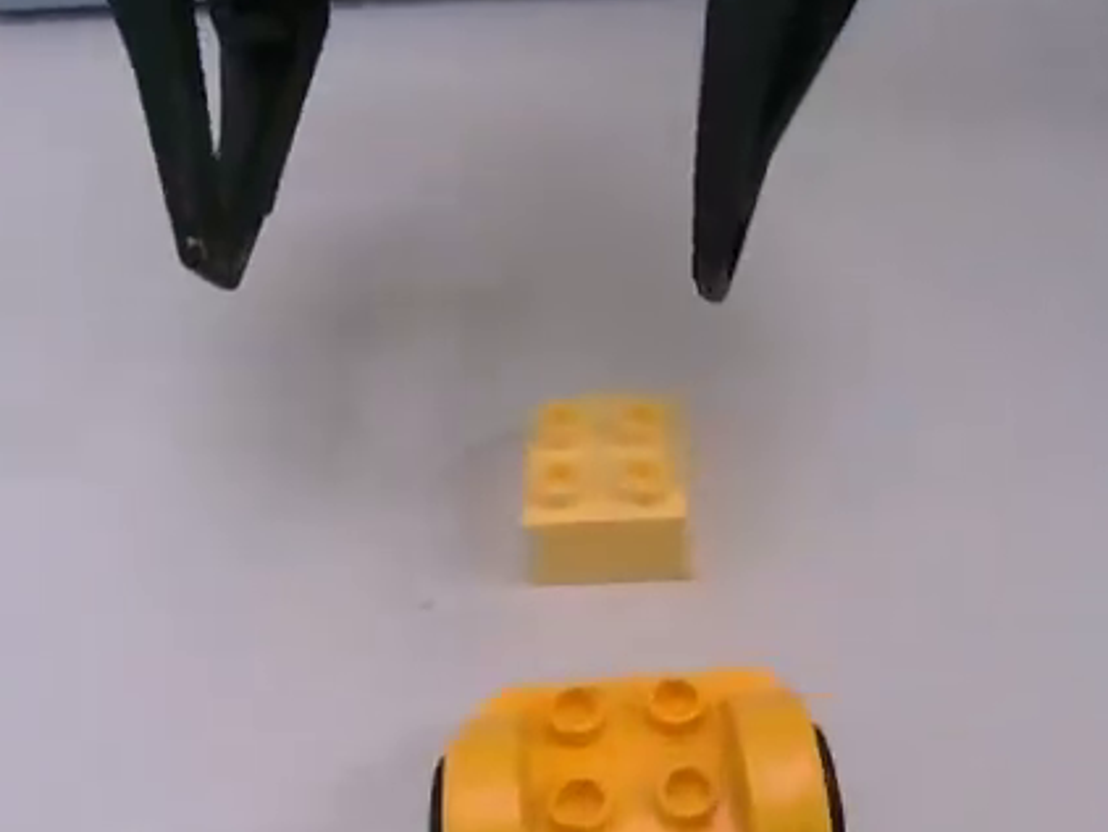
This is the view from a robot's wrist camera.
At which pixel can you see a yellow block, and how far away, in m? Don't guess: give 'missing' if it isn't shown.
(607,492), 0.21 m
